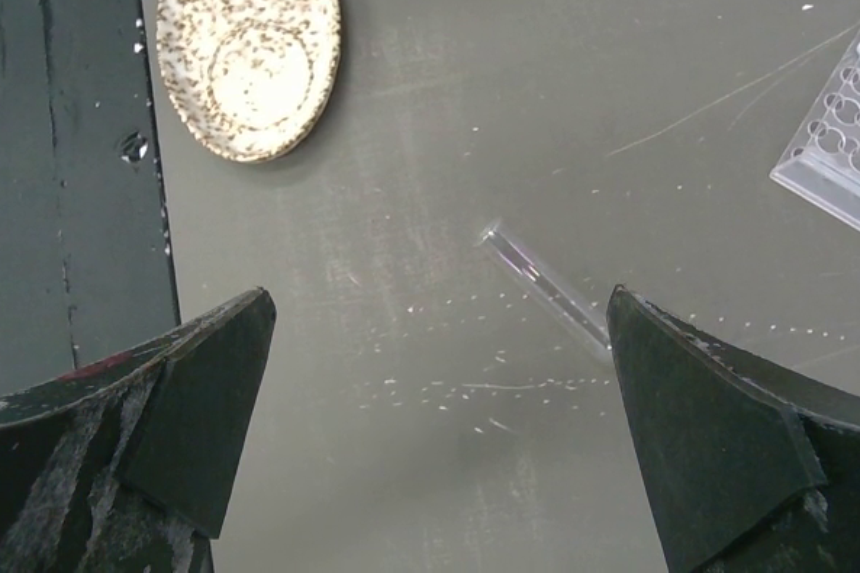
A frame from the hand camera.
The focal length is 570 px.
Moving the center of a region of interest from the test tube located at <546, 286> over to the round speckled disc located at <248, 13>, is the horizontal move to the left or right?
left

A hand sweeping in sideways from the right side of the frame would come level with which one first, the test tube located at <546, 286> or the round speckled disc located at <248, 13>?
the test tube

